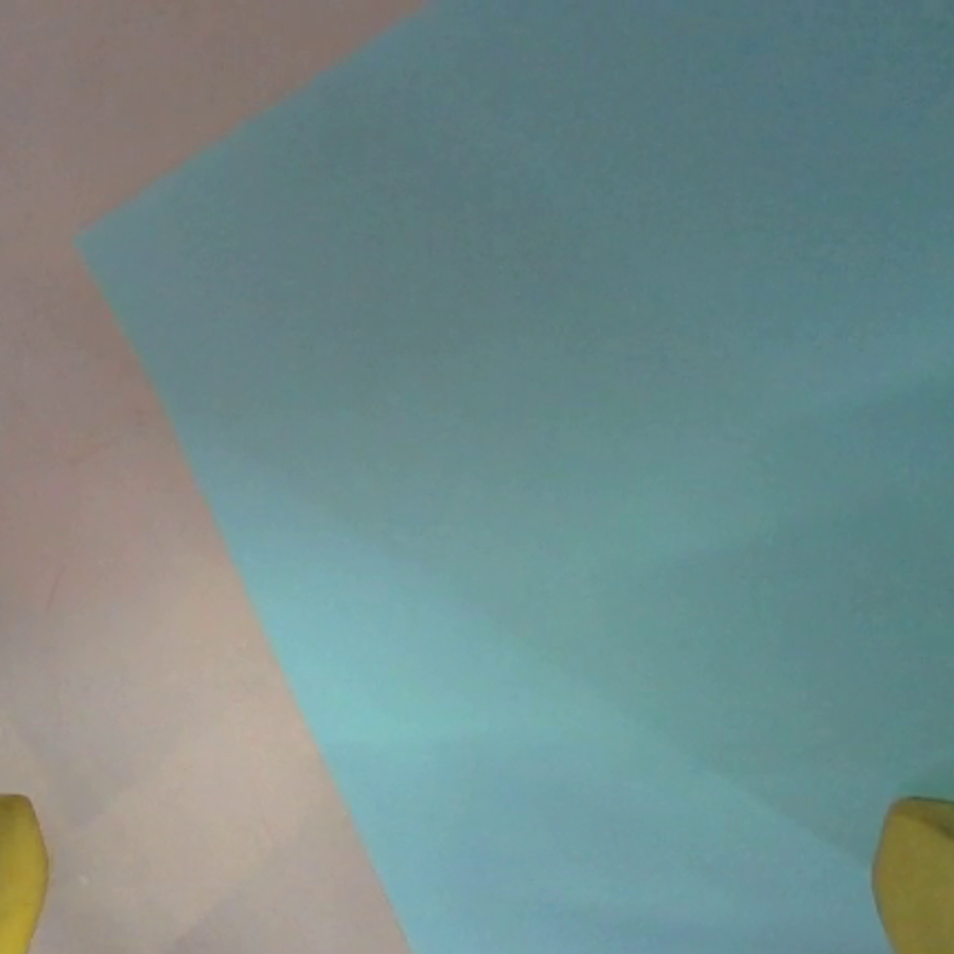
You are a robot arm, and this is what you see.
For the fingertips to be even with the paper at [662, 381], the arm must advance 0.6 in.
The lateral move that lines the hand up with the paper at [662, 381] is 0.7 in to the right.
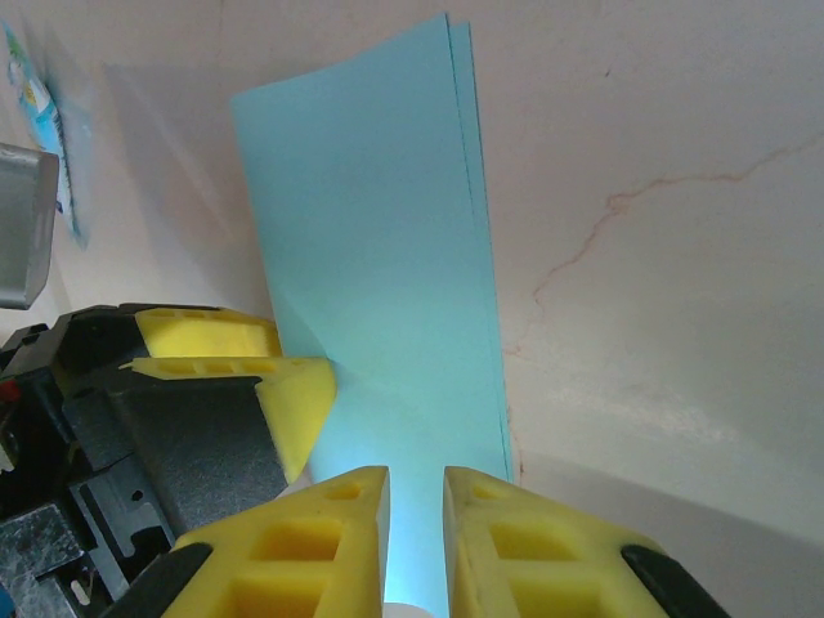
For the fingertips to be even with the paper at [362, 148], the arm must advance 3.3 in.
The lateral move that lines the hand up with the paper at [362, 148] is 0.6 in to the left.
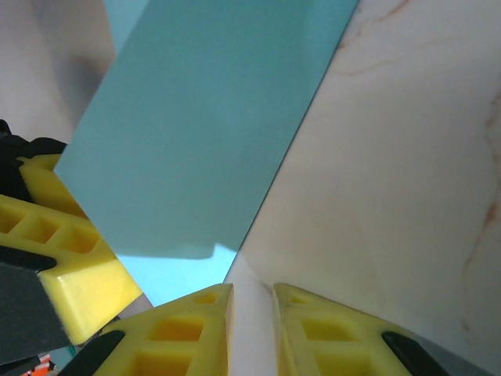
For the fingertips to be even with the paper at [192, 119], the arm must advance 0.4 in.
The lateral move that lines the hand up with the paper at [192, 119] is 0.6 in to the left.
